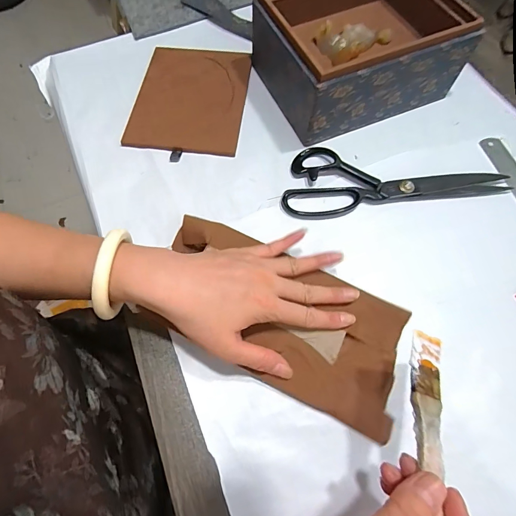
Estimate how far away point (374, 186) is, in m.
0.412
